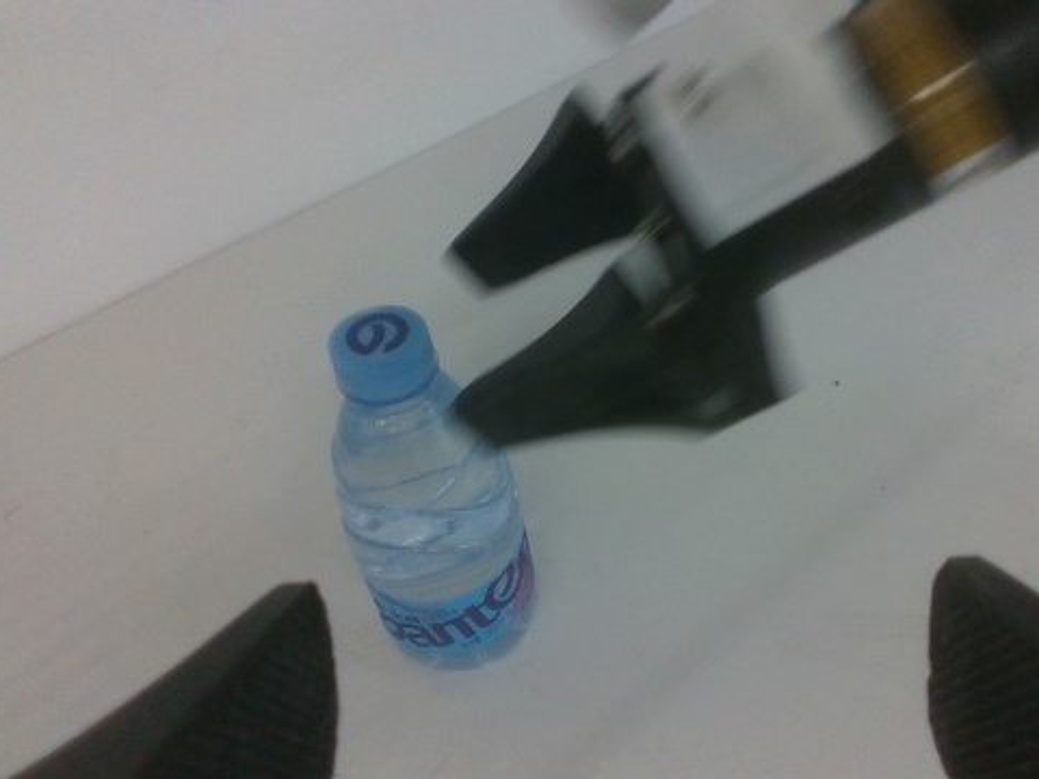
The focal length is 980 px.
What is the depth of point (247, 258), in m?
0.598
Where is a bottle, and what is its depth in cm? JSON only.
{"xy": [425, 479], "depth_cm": 30.9}
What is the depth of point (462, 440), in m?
0.312
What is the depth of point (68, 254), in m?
0.538
